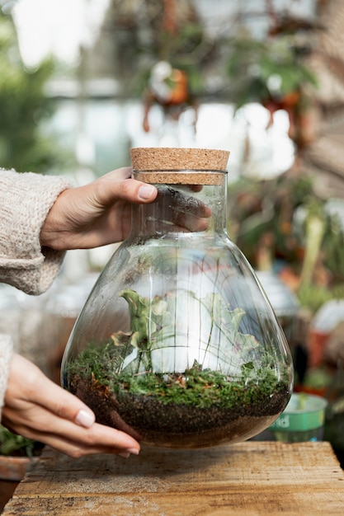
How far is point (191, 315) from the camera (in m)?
0.864
